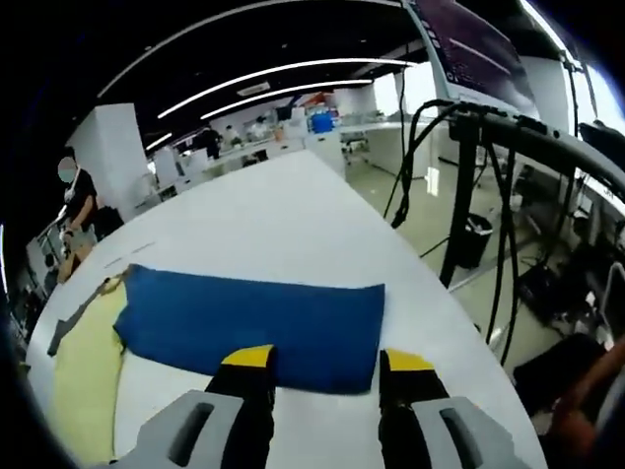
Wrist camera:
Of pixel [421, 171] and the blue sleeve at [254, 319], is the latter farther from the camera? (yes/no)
no

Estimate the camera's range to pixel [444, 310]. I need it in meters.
0.130

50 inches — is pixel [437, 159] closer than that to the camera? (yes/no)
no

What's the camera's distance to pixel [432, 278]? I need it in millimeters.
162

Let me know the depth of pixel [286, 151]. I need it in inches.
84.2

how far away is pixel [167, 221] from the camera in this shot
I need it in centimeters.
55.1

